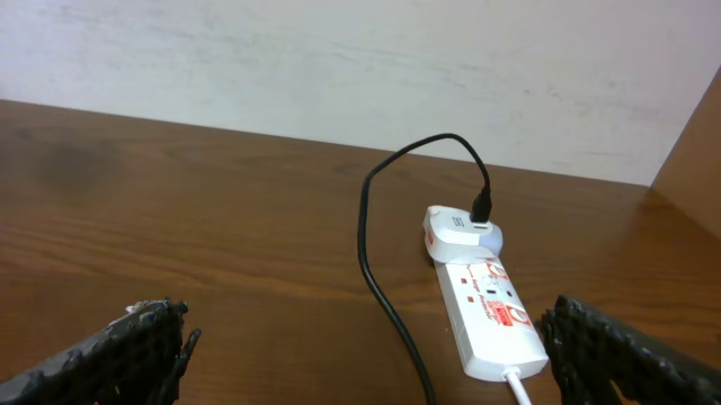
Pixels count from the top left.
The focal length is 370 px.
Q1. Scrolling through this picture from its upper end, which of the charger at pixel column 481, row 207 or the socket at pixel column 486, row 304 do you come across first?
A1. the charger

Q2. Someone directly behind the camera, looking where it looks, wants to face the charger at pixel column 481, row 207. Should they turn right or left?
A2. right

